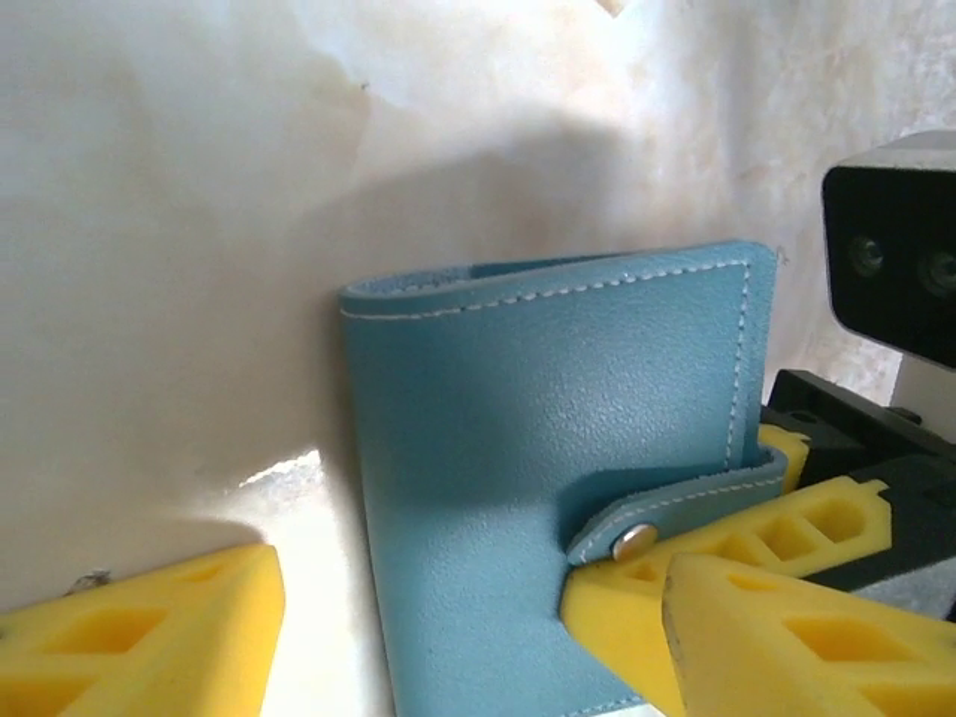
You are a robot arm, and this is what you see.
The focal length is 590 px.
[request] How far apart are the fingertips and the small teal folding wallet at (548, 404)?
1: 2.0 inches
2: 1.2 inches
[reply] 2
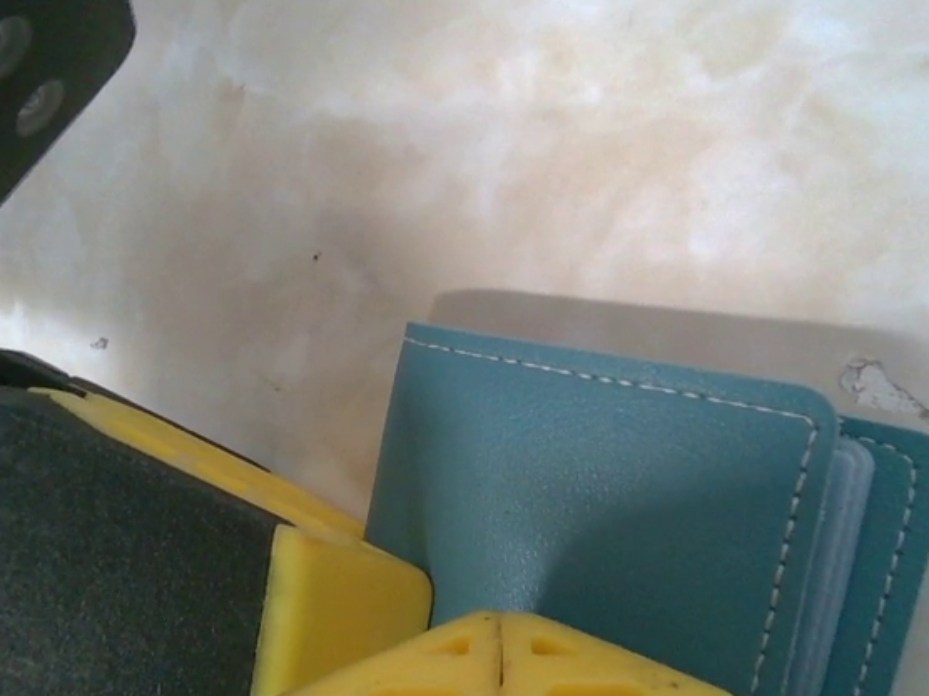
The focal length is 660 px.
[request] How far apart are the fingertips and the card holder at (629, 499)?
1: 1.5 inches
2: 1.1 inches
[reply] 2
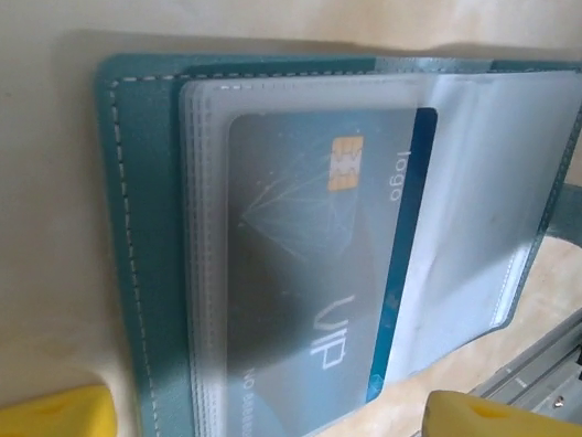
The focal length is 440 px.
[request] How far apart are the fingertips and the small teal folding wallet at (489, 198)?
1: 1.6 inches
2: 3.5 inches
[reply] 2
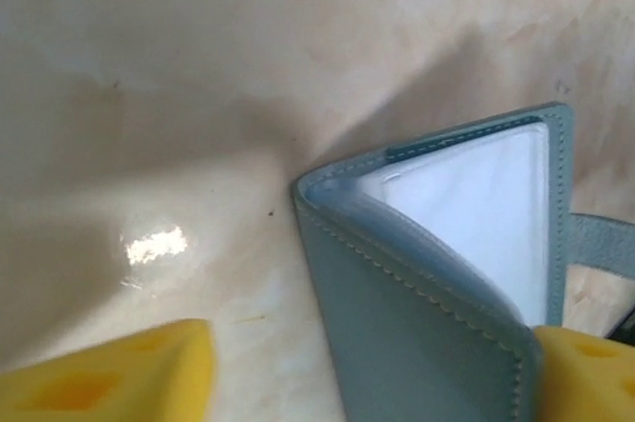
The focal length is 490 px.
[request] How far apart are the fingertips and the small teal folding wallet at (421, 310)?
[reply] 0.5 inches.
